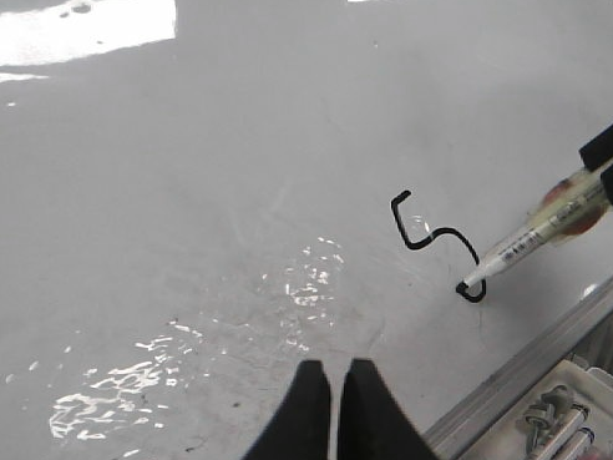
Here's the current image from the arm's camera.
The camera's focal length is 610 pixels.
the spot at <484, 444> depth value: 0.517 m
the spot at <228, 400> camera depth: 0.261 m
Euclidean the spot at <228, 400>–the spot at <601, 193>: 0.207 m
